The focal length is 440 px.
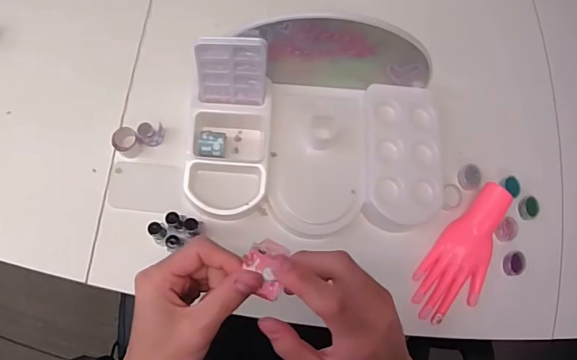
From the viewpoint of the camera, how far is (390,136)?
1.604 ft

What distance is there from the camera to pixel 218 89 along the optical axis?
47.4 centimetres

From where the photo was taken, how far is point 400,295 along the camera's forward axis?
493 mm

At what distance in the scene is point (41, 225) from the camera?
1.537 feet

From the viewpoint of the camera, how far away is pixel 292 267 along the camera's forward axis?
26.0cm

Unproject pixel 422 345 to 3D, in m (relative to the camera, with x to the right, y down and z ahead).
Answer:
(0.245, 0.274, 0.696)

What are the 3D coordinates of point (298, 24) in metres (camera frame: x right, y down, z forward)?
(0.015, -0.141, 0.394)

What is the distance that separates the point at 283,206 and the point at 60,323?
1010mm

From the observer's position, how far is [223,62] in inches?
16.92

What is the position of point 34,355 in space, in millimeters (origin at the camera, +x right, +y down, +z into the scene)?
(-730, 553, 1102)

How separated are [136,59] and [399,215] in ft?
1.23

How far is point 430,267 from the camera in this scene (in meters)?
0.49

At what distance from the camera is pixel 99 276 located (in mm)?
461

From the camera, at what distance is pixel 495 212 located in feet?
1.60
